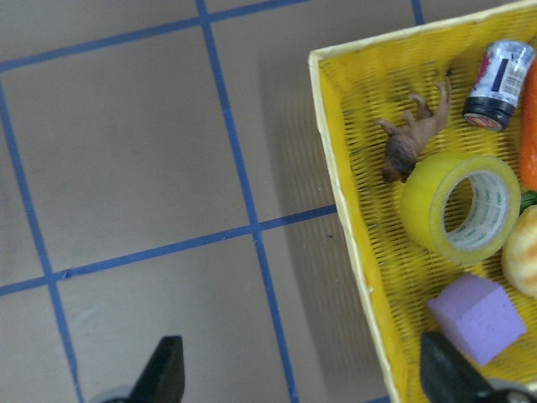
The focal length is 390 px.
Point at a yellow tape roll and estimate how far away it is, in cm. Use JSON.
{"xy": [482, 234], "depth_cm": 41.5}
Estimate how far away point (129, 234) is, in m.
0.442
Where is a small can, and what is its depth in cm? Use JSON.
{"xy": [491, 104], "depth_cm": 40.1}
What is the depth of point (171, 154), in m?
0.437
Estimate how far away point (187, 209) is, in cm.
44.3
